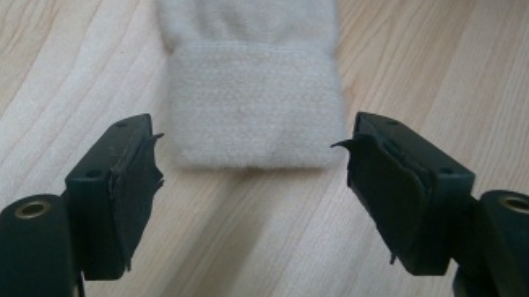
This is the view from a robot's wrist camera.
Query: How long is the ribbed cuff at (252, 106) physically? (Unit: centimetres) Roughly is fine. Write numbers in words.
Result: eight centimetres
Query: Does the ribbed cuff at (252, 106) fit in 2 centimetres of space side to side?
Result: no
